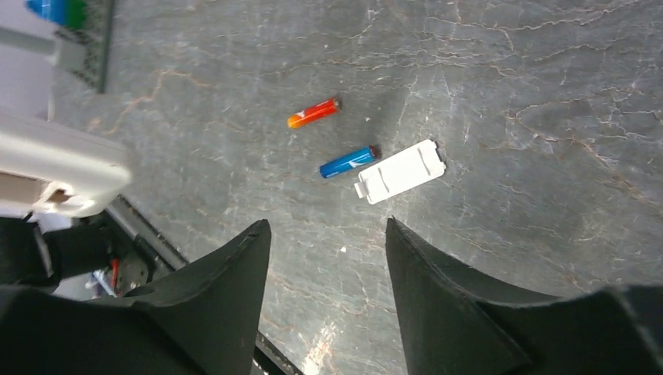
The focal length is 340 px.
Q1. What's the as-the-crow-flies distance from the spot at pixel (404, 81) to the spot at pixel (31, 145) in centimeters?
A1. 18.8cm

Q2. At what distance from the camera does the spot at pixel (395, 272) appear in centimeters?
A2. 12.8cm

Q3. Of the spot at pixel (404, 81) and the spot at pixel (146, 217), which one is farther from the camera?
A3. the spot at pixel (146, 217)

